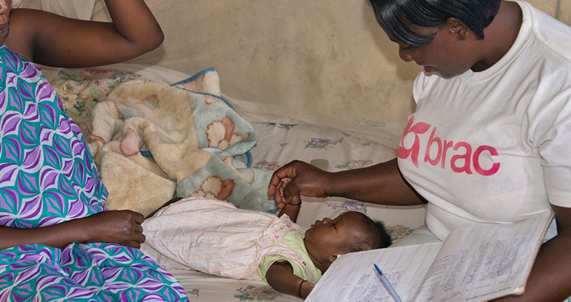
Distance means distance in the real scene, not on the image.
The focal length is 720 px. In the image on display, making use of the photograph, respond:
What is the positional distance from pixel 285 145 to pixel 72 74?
3.12ft

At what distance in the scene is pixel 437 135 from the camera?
1.56 m

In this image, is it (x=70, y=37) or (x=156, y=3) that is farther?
(x=156, y=3)

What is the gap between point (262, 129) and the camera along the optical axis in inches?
117

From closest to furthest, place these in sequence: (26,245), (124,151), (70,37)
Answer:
(26,245) < (70,37) < (124,151)

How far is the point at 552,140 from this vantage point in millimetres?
1307

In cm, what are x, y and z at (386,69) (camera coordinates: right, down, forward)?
(42, -34, 305)

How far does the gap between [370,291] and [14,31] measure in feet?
3.62

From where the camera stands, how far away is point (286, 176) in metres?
1.94

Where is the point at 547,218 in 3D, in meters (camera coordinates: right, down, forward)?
(0.48, 0.12, 1.36)

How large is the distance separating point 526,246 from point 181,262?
1036 mm

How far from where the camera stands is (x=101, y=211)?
177cm

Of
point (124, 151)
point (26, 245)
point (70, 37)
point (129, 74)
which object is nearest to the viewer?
point (26, 245)

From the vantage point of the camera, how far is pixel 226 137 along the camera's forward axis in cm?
266

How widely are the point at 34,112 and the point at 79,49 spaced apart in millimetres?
263

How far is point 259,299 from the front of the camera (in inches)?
72.8

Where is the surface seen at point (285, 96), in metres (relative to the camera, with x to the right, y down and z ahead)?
(0.00, -0.24, 3.16)

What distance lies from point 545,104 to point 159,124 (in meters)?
1.65

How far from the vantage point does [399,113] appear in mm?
3098

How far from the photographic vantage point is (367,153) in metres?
2.72

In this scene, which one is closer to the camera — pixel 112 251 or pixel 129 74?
pixel 112 251

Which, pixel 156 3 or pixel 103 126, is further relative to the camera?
pixel 156 3

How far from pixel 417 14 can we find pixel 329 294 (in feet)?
1.92
